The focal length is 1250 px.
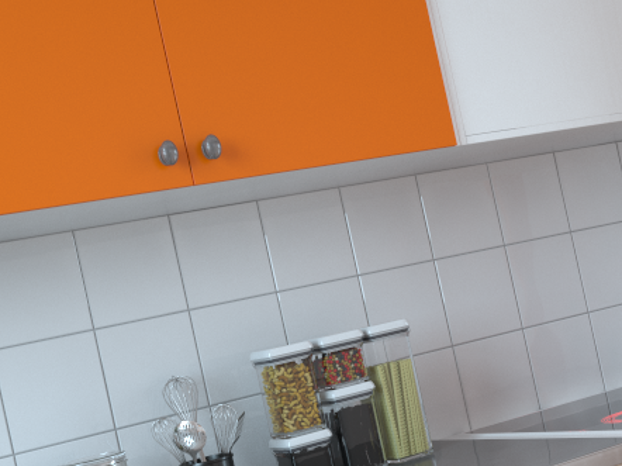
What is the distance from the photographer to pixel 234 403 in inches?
94.0

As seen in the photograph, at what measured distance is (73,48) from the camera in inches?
78.0

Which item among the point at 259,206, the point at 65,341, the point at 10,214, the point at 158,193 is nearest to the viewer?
the point at 10,214

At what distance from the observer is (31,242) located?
89.3 inches

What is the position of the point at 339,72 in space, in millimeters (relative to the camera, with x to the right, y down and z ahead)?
(51, -277, 2183)

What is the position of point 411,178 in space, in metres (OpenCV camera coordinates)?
(0.21, -0.12, 2.64)

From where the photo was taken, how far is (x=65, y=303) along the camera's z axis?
2278 mm

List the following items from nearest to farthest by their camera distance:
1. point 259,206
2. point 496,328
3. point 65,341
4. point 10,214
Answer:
point 10,214 < point 65,341 < point 259,206 < point 496,328

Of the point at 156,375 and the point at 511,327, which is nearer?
the point at 156,375

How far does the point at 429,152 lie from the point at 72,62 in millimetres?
680

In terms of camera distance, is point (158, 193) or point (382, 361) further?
point (382, 361)

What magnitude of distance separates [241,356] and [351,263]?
1.02ft

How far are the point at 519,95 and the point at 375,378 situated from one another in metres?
0.60

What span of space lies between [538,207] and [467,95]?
0.55 m

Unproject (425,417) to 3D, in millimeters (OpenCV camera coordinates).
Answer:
(216, 347, 2325)

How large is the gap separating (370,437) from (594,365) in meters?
0.74

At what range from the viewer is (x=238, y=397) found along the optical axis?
2.39 m

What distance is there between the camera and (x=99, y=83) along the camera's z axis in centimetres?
199

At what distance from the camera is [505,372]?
267 centimetres

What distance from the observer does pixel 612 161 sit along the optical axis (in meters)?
2.89

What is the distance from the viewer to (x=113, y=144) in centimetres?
198

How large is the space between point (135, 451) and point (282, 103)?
2.28 feet

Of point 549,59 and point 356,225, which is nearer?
point 549,59
